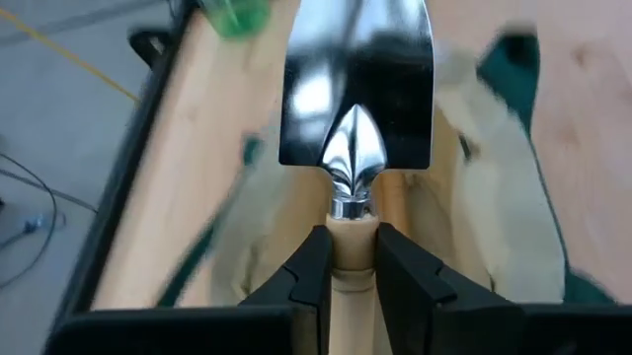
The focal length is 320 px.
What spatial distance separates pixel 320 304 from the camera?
0.06m

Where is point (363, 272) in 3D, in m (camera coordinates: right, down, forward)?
(0.014, 0.029, 0.099)

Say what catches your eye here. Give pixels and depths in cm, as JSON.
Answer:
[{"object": "trowel", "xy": [357, 89], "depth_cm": 9.5}]

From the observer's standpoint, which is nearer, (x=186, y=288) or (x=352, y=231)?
(x=352, y=231)

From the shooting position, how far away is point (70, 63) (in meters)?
2.34

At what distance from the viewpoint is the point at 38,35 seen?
8.869ft

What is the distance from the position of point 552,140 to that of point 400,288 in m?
0.25

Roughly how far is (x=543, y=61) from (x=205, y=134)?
1.152 ft

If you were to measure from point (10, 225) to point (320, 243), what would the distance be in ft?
7.70

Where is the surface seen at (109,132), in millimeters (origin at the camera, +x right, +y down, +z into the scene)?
(-1217, -279, 1842)

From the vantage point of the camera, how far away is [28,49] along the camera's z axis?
2639 mm

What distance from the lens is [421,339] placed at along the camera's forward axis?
0.211ft

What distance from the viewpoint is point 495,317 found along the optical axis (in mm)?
41

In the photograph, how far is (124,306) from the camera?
300 millimetres

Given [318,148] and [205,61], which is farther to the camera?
[205,61]

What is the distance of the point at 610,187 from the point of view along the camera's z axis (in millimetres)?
226

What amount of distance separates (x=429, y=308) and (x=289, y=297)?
0.03 metres
